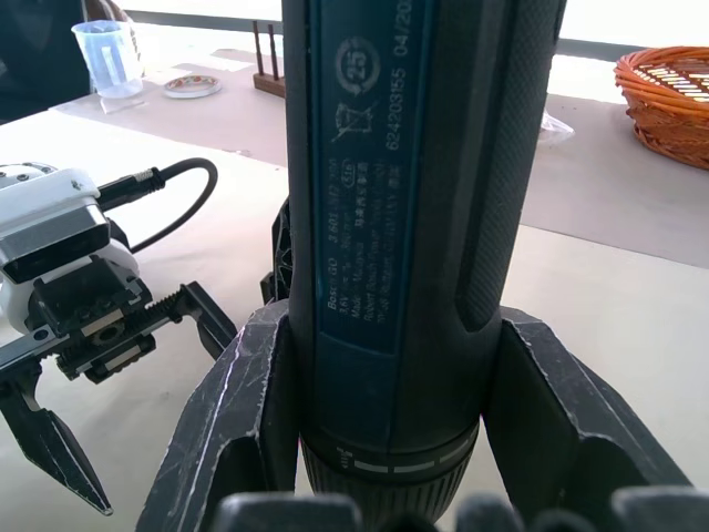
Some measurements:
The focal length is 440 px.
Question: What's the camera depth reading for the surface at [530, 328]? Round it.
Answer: 3 inches

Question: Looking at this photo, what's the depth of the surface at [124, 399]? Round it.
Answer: 9 inches

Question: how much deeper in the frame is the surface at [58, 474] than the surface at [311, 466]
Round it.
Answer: 3 inches

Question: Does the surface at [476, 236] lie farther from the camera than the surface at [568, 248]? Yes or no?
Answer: No

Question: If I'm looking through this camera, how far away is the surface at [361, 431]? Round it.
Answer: 3 inches

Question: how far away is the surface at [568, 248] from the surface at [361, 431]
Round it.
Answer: 13 inches

